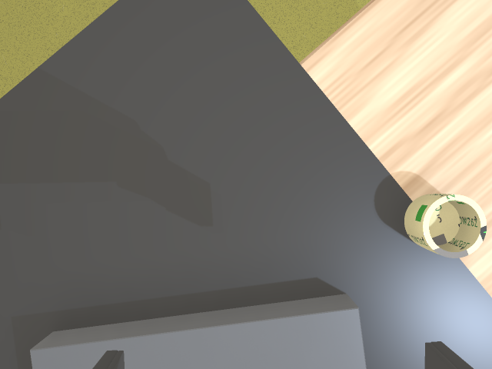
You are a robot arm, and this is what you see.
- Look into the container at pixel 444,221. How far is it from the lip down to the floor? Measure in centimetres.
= 2.1
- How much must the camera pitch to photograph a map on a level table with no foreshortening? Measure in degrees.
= 1
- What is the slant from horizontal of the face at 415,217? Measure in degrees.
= 89
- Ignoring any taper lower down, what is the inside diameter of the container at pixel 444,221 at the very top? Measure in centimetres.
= 2.9
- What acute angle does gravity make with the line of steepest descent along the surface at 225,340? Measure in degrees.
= 90
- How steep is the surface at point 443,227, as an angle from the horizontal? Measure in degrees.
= 0
